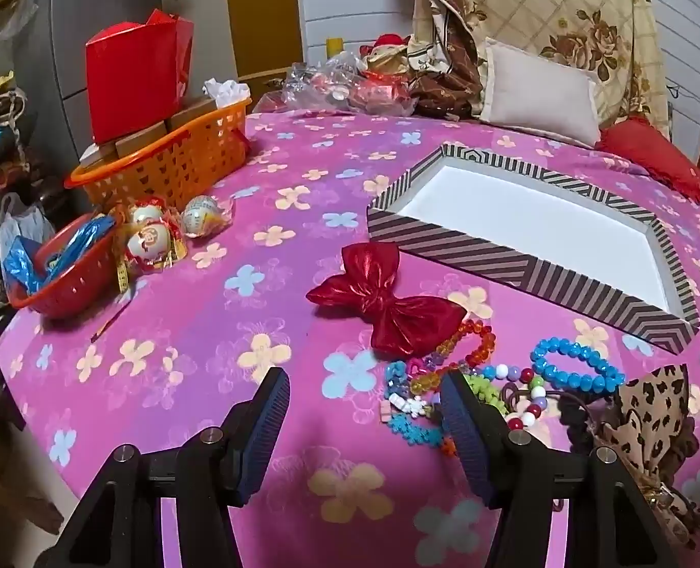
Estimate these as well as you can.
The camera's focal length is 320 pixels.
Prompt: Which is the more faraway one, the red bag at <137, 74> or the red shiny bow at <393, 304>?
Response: The red bag is the more distant one.

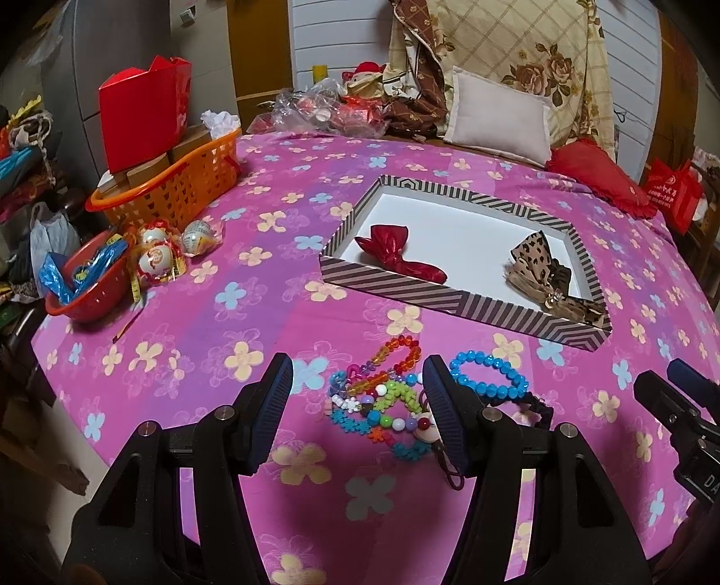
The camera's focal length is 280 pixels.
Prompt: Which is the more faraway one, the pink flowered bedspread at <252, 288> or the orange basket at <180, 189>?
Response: The orange basket is the more distant one.

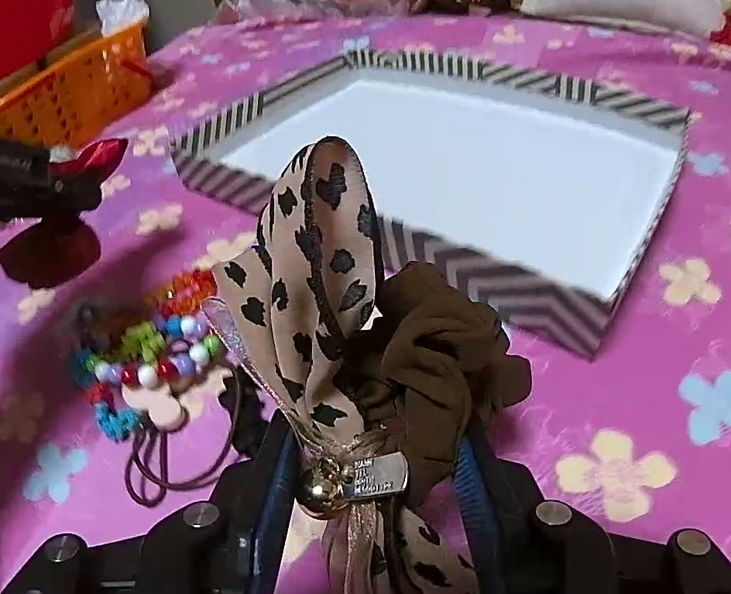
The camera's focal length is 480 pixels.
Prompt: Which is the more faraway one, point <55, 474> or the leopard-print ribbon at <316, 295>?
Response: Point <55, 474> is the more distant one.

